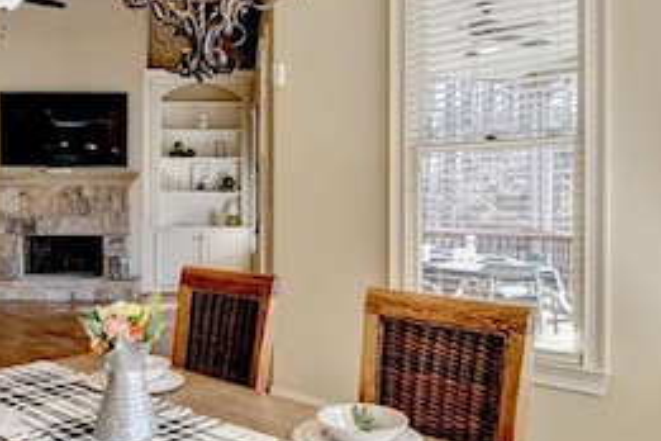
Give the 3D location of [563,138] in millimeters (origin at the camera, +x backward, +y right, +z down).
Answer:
(-2647, 887, -322)

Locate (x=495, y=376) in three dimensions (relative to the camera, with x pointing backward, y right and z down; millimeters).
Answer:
(-1588, 373, 360)

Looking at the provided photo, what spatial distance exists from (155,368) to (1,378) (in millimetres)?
449

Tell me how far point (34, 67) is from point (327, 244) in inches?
236

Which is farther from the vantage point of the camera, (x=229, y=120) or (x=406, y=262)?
(x=229, y=120)

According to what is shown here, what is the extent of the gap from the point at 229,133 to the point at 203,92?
2.04ft

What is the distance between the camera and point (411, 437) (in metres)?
1.46

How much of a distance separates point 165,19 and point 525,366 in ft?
4.42

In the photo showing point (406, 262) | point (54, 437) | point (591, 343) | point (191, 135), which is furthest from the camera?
point (191, 135)

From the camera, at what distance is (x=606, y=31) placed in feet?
8.25

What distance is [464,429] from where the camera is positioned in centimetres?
162

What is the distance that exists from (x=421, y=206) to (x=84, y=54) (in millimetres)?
6179

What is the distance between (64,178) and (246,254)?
2402 mm

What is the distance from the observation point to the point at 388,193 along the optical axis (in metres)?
3.12

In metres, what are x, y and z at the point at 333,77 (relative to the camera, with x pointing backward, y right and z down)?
(-3.32, 0.00, -0.72)

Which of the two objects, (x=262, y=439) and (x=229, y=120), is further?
(x=229, y=120)

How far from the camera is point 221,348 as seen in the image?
210 centimetres

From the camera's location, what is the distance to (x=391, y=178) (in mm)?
3100

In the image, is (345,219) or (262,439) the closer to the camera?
(262,439)

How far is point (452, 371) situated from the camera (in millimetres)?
1658

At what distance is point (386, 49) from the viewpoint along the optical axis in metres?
3.12

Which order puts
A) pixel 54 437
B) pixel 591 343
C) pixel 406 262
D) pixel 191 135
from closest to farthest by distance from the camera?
pixel 54 437
pixel 591 343
pixel 406 262
pixel 191 135

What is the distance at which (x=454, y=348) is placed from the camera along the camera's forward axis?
1.66 m
